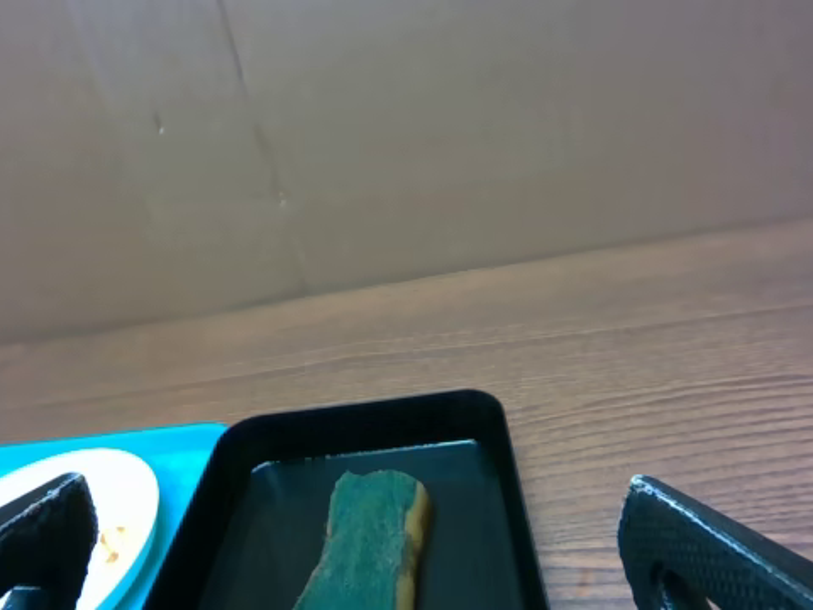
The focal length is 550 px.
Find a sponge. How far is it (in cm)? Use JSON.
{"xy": [380, 502], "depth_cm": 30.0}
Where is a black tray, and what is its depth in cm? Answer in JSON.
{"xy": [244, 551], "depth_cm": 32.1}
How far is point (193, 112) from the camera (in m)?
0.566
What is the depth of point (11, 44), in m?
0.550
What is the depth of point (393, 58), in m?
0.525
